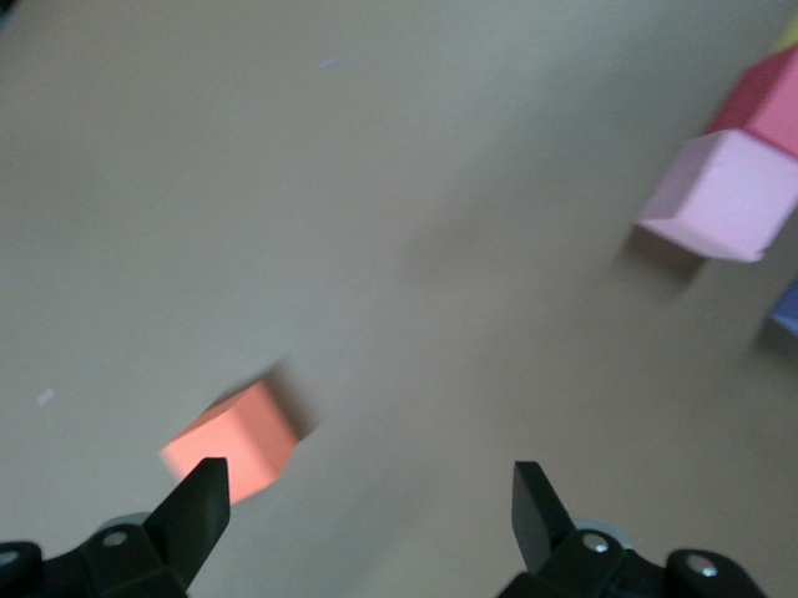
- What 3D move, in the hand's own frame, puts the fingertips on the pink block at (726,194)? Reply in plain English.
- 21.2 centimeters right, 11.8 centimeters up and 14.6 centimeters forward, relative to the hand.
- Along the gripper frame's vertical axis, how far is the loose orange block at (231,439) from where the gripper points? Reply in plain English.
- For the arm to point straight at the loose orange block at (231,439), its up/down shift in the tool frame is 4.9 centimeters down.
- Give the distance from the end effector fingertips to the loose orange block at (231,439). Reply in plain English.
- My estimate: 21.1 centimeters.
